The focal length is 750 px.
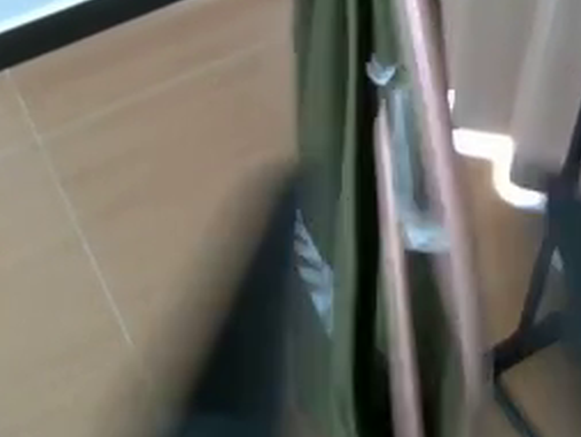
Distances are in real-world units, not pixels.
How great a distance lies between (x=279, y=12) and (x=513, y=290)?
920mm

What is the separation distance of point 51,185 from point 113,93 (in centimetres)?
25.8

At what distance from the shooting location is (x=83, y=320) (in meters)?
1.381

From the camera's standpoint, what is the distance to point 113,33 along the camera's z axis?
5.968 ft

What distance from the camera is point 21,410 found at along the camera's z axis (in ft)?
4.280

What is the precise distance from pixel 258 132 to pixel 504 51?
23.14 inches

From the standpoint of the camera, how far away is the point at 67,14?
71.15 inches

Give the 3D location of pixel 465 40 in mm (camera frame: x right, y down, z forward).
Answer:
(289, -293, 1204)

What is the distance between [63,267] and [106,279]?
0.097 metres

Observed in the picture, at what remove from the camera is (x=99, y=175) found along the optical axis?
1572mm

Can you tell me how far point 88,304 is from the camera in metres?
1.399

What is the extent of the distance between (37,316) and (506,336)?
2.733 ft

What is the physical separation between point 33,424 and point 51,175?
0.533 metres

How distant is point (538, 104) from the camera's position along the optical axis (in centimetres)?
107.5

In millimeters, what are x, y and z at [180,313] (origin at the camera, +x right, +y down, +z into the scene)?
(-190, 168, 1356)

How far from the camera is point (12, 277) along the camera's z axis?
147.3 cm

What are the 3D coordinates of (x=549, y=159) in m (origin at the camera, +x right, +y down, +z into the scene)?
(0.416, -0.093, 1.158)

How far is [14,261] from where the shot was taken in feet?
4.903
